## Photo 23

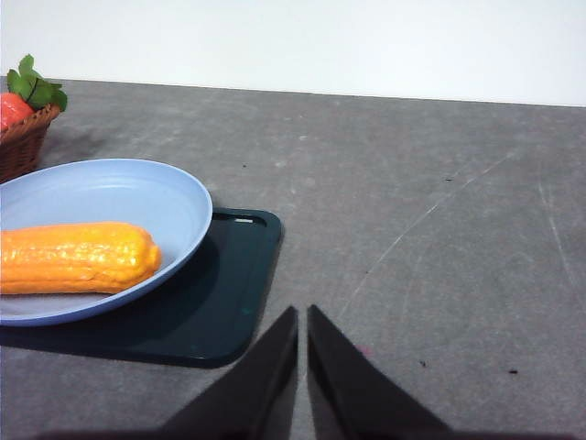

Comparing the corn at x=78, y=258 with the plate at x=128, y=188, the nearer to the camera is the corn.
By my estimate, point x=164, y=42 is 66.0 centimeters from the camera.
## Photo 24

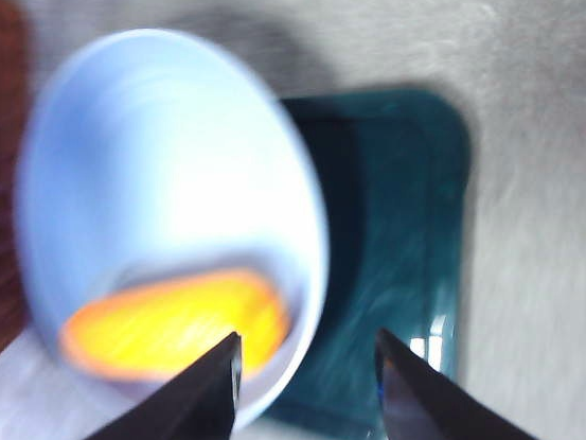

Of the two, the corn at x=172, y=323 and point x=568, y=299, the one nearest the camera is point x=568, y=299.
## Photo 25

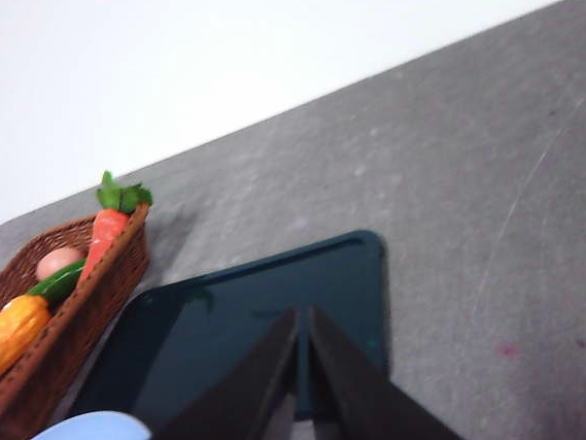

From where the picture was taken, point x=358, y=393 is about 7.8 centimeters away.
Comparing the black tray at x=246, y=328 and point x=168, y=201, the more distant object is point x=168, y=201.
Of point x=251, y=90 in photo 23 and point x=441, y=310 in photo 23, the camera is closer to point x=441, y=310 in photo 23.
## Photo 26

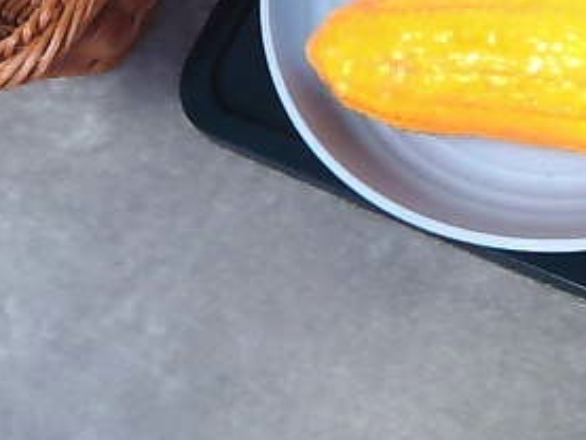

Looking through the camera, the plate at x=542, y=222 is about 26.5 centimeters away.
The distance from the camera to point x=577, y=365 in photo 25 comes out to 23.5 centimeters.
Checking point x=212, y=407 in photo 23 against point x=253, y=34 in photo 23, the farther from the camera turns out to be point x=253, y=34 in photo 23.
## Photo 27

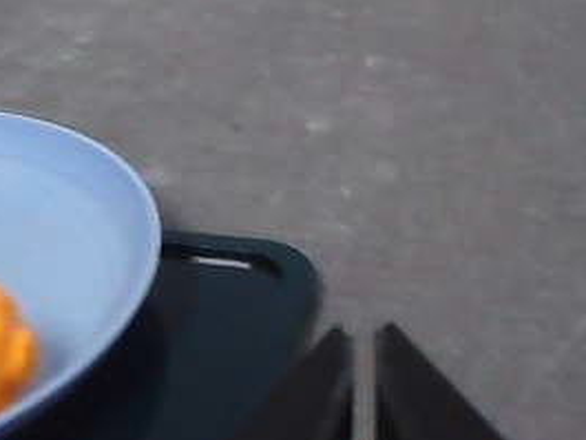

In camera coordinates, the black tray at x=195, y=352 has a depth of 34.5 centimeters.
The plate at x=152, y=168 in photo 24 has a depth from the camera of 26.1 centimeters.
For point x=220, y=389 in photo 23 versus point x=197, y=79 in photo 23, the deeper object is point x=197, y=79 in photo 23.
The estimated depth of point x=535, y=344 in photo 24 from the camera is 17.7 centimeters.
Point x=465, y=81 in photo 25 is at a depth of 53.6 centimeters.
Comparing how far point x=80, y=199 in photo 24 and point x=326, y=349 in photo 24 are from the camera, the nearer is point x=326, y=349 in photo 24.
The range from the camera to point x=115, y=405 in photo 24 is 26.6 centimeters.
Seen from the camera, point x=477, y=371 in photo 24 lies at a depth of 18.9 centimeters.
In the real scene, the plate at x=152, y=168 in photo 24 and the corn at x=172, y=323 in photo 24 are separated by 9.4 centimeters, point to point.
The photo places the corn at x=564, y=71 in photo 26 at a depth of 24.8 centimeters.
